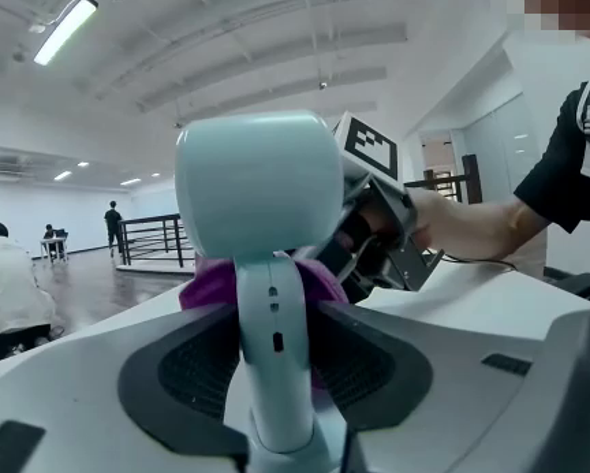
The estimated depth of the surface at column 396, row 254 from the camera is 164 mm.
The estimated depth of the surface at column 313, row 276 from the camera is 92 mm.
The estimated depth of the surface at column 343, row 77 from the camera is 3187 mm.
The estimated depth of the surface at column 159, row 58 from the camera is 1739 mm.
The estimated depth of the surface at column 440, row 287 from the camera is 300 mm.
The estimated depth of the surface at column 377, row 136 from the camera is 167 mm.
